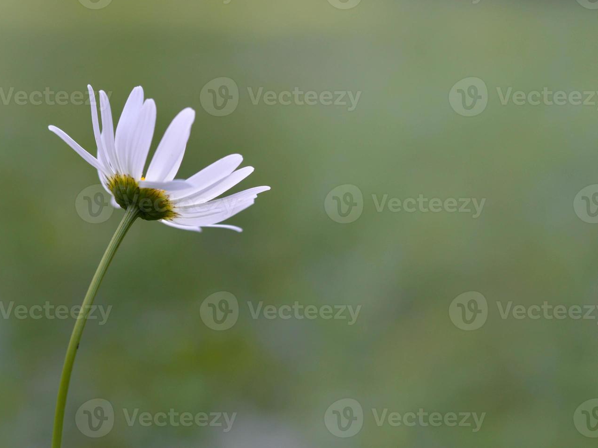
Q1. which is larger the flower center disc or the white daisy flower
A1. the white daisy flower

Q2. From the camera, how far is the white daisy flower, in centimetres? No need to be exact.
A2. Around 15 cm.

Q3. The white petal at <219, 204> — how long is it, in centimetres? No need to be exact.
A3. It comes to about 2 cm.

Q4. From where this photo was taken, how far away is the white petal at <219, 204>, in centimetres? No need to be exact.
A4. The depth is 16 cm.

